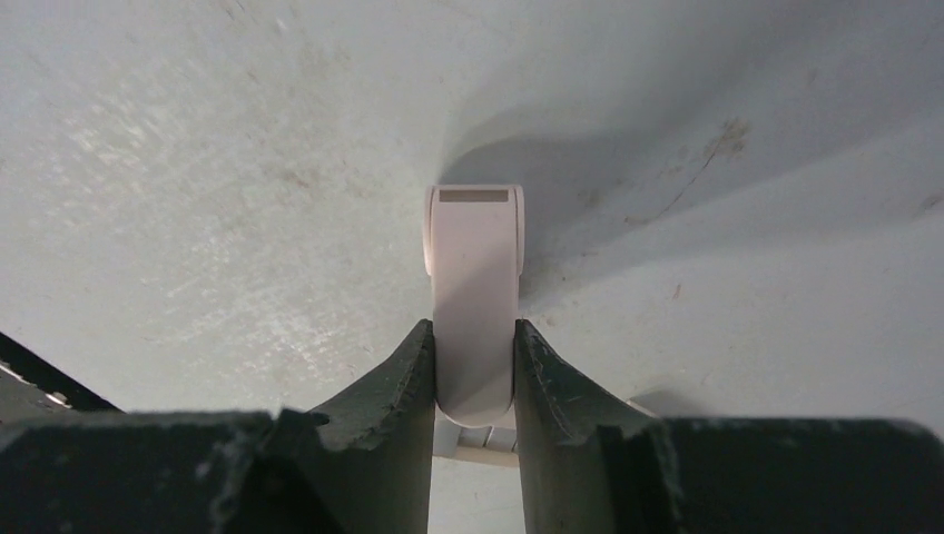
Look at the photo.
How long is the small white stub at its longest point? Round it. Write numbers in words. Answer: Seven centimetres.
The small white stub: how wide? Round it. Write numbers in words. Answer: Two centimetres.
